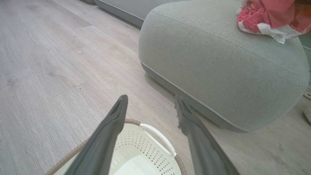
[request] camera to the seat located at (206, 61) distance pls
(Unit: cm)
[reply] 38.1
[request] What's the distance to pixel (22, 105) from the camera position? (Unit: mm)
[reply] 468
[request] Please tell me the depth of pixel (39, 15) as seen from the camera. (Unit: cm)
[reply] 106.9
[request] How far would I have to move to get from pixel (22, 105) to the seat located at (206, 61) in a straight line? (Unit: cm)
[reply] 74.5
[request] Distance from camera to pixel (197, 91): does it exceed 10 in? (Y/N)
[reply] Y.
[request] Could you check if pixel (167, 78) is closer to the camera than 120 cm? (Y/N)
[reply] Y.
